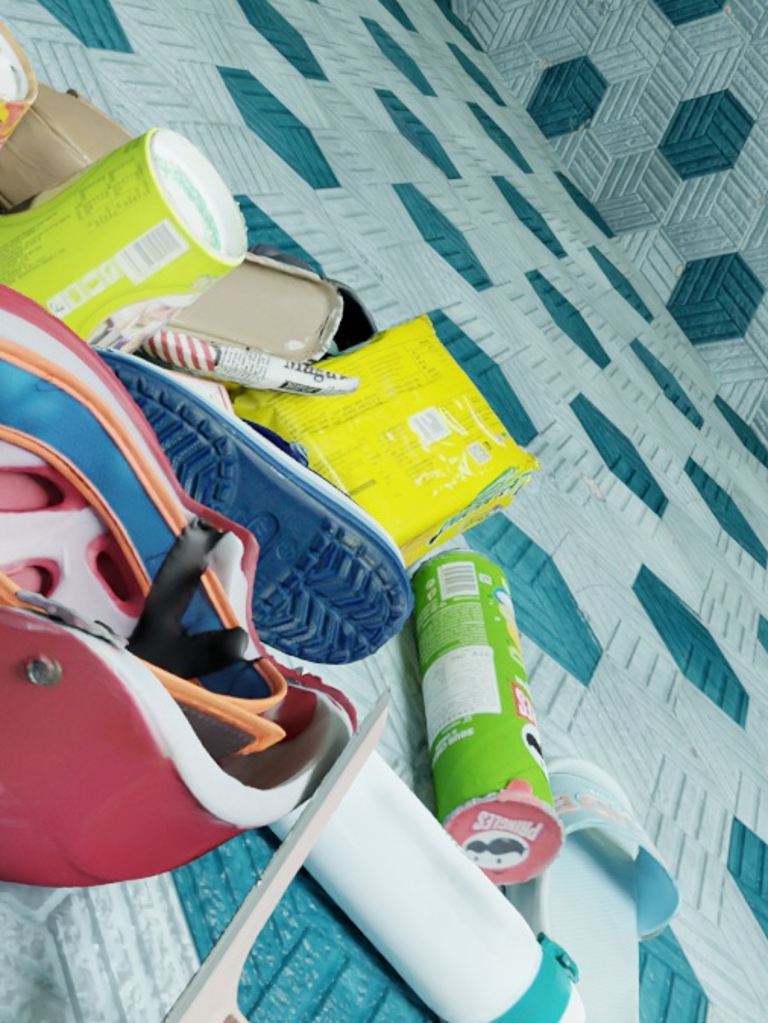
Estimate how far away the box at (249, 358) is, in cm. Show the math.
Edges: (140, 343), (359, 385)
True span across the view ≈ 13.3 cm
Apparent span = √((359 - 140)² + (385 - 343)²) = 223 px
Focal length ≈ 1390 px
Distance from the camera = focal length × true span / apparent span = 1390 × 13.3 / 223 = 82.9 cm
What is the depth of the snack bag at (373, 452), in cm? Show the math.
Edges: (329, 357), (462, 533)
True span across the view ≈ 15.0 cm
Apparent span = √((462 - 329)² + (533 - 357)²) = 221 px
Distance from the camera = focal length × true span / apparent span = 1390 × 15.0 / 221 = 94.3 cm
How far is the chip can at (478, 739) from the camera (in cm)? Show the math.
Edges: (440, 554), (512, 884)
True span across the view ≈ 21.3 cm
Apparent span = √((512 - 440)² + (884 - 554)²) = 338 px
Distance from the camera = focal length × true span / apparent span = 1390 × 21.3 / 338 = 87.6 cm
